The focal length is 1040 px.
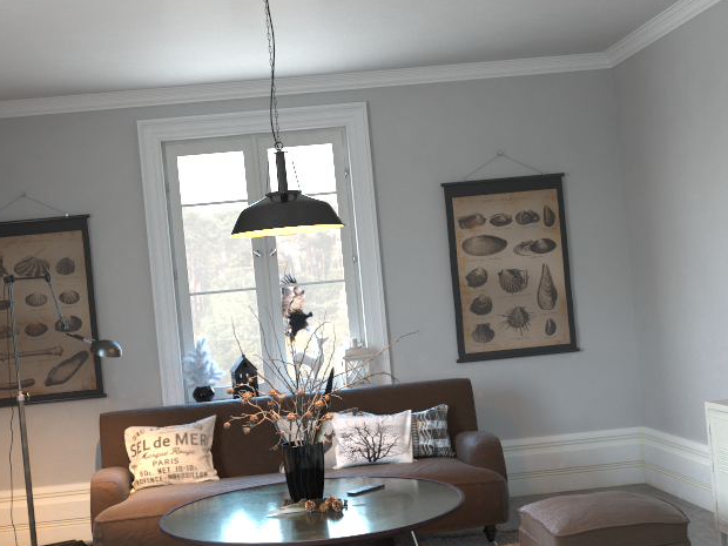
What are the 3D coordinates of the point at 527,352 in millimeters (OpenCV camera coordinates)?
(1031, 507, 6664)

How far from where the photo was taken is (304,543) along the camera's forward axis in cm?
376

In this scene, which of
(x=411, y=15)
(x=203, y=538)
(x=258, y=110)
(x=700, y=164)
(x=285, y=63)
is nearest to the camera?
(x=203, y=538)

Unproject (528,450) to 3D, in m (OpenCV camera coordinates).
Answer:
(1.04, 1.13, 6.66)

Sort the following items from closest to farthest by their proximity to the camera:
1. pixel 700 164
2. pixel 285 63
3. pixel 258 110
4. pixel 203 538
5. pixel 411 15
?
pixel 203 538 < pixel 411 15 < pixel 700 164 < pixel 285 63 < pixel 258 110

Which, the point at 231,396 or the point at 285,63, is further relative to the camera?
the point at 231,396

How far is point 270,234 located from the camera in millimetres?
4654

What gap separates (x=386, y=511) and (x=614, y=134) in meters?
3.54

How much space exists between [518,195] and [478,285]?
2.05 ft

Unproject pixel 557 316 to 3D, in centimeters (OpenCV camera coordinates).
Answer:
(122, 28, 669)

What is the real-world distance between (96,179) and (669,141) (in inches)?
134

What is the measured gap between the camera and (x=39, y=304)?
247 inches

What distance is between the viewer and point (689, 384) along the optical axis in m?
6.07

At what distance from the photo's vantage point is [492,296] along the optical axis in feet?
21.8

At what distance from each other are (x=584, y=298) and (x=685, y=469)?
124cm

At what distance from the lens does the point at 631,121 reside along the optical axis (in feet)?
21.6

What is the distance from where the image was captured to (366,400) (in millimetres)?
5947

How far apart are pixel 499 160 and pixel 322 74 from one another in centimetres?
125

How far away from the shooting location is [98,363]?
249 inches

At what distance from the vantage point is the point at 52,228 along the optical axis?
6299 mm

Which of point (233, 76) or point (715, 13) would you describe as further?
point (233, 76)

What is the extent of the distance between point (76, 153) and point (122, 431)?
1.80 metres
